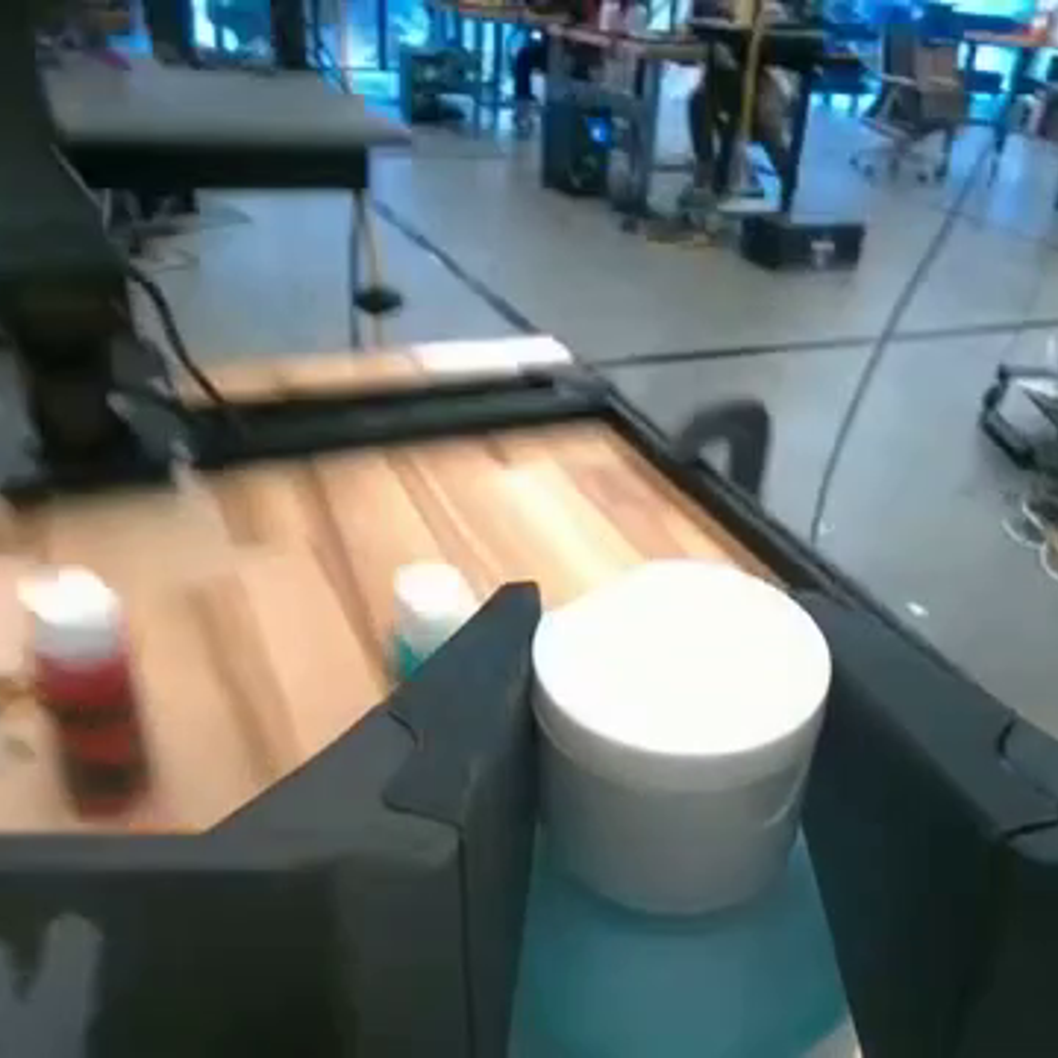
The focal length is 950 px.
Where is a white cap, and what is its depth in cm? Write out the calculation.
Position in the image: (74, 606)
Endpoints: (70, 568), (70, 659)
Size in pixels = 659 - 568 = 91 px
True size ≈ 3.4 cm
Distance = focal length × true size / size in pixels = 950 × 3.4 / 91 = 35.5 cm
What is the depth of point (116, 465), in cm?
58.2
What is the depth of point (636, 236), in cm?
461.9
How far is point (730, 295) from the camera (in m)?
3.942
